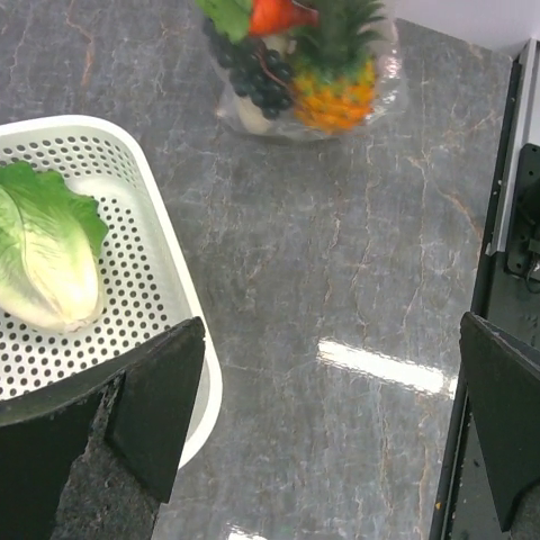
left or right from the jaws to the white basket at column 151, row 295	Left.
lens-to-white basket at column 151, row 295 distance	46.5 cm.
